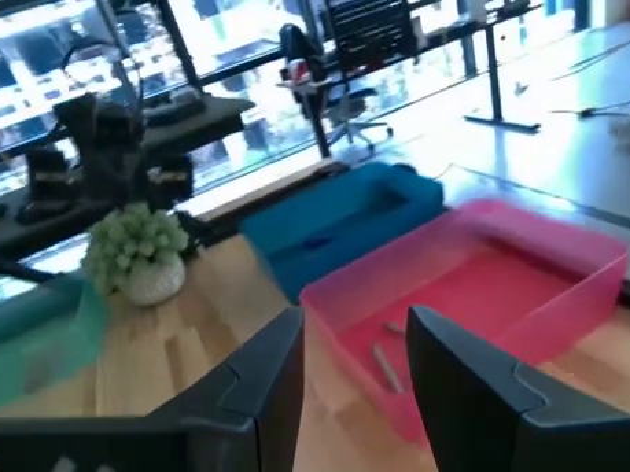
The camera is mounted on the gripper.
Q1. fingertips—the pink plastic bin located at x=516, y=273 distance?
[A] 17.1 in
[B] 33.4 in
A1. A

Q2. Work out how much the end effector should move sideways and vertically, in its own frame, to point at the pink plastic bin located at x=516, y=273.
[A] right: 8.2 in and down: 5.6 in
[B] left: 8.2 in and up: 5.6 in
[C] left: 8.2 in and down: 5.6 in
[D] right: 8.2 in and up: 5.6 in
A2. A

